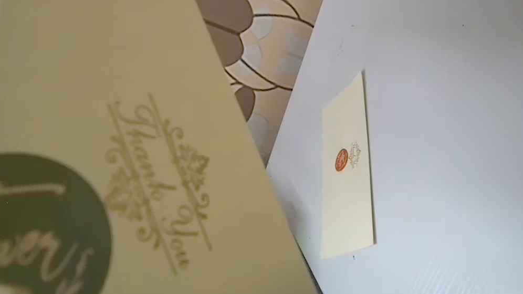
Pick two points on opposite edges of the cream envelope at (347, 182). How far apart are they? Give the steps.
Physical span ≈ 21.5 cm
Edge pixels: (347, 86), (347, 252)
Span in the image = 252 - 86 = 166 px
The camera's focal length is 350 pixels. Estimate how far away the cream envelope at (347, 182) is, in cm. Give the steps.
Distance from the camera = focal length × physical span / span in the image = 350 × 21.5 / 166 = 45.3 cm
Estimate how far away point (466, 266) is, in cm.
27.1
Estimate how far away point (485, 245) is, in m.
0.261
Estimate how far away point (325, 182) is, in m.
0.508
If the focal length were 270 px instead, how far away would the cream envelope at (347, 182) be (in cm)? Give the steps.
Distance from the camera = focal length × physical span / span in the image = 270 × 21.5 / 166 = 35.0 cm
